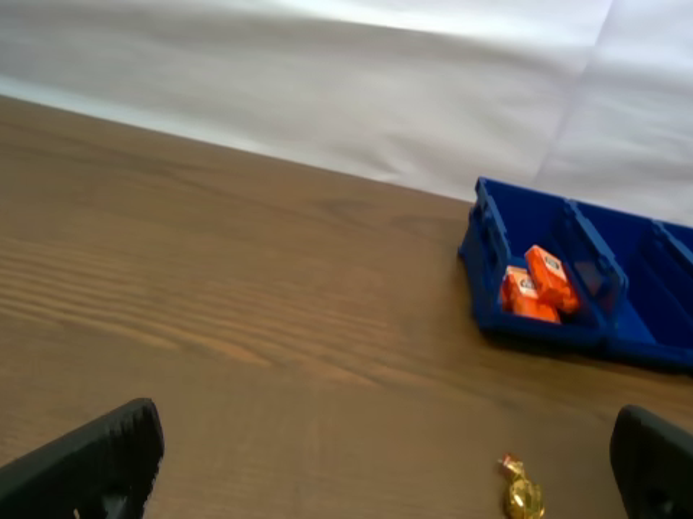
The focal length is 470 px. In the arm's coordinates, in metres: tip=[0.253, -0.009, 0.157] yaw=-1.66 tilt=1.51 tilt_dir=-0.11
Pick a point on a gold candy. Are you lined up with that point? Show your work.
Gold candy: pixel (520, 496)
Where the gripper would land if it went straight down: below the image
Gap right in the image ≈ 0.115 m
Gap up in the image ≈ 0.100 m
Image right, in the arm's axes = (cos(yaw), sin(yaw)) = (cos(-1.66), sin(-1.66)) = (-0.089, -0.996)
Image up, in the arm's axes = (-sin(yaw), cos(yaw)) = (0.996, -0.089)
Move = gap right × image right + gap up × image up = 0.115 × (-0.089, -0.996) + 0.100 × (0.996, -0.089) = (0.089, -0.123) m
Target = tip + move = (0.253, -0.009) + (0.089, -0.123) = (0.342, -0.132) m
Length of the move = √(0.089² + (-0.123)²) = 0.152 m
Lined up (within 0.02 m)? 0.152 ≥ 0.02, so no
